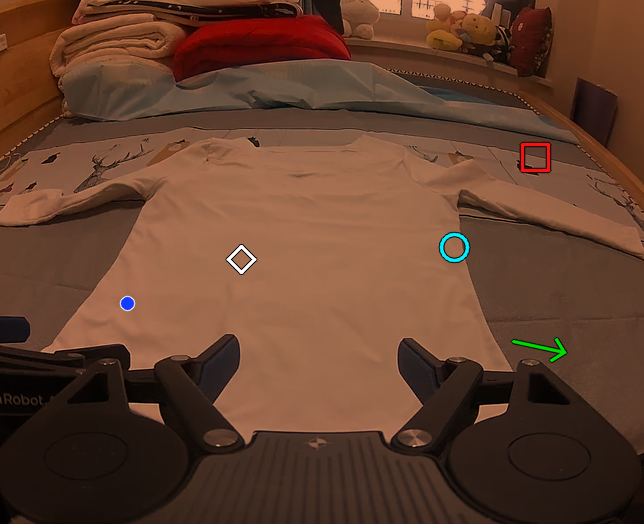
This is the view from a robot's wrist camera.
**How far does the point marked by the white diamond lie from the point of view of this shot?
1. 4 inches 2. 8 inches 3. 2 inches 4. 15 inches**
4.

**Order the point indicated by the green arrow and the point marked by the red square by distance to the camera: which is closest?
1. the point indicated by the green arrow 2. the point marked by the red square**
1.

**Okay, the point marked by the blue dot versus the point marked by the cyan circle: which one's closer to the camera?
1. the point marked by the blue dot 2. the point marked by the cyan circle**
1.

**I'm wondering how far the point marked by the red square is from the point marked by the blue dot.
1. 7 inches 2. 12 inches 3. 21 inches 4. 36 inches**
4.

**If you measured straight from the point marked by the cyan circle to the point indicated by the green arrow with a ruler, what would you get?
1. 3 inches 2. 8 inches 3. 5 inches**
2.

